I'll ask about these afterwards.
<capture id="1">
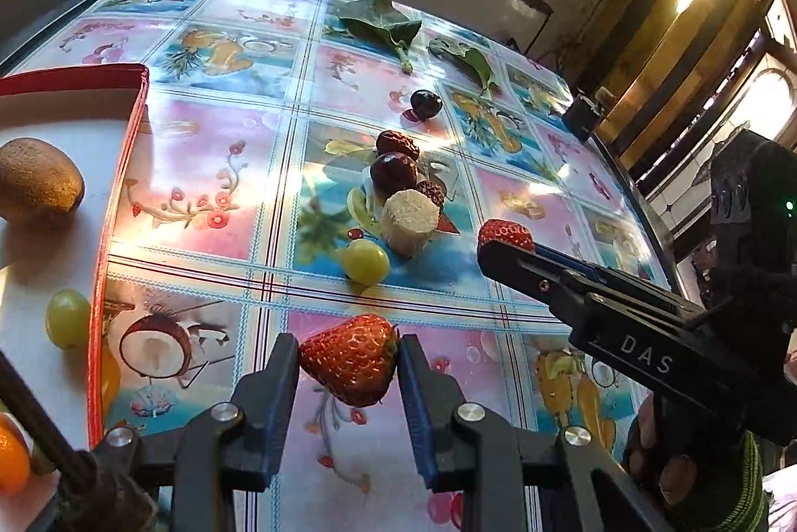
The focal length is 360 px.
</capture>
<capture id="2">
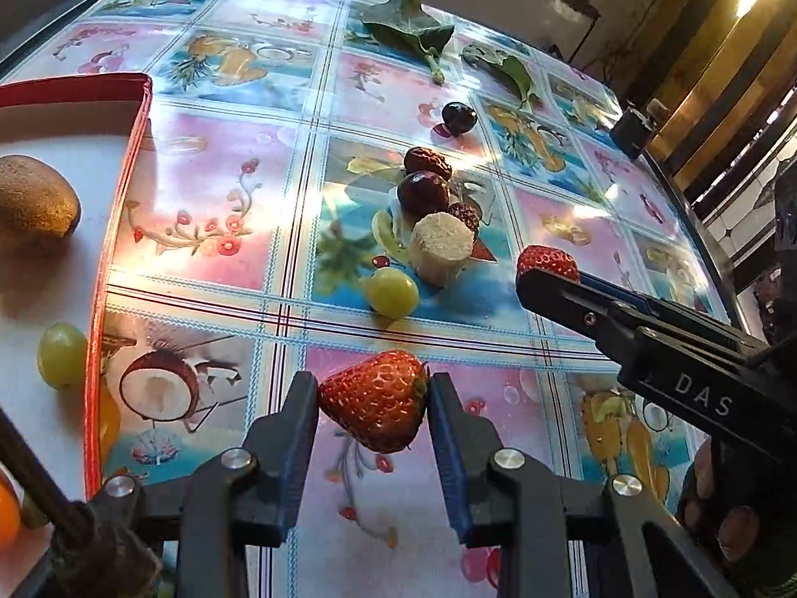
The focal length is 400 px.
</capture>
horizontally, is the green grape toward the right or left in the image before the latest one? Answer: Left.
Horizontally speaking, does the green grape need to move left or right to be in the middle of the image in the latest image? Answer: Right.
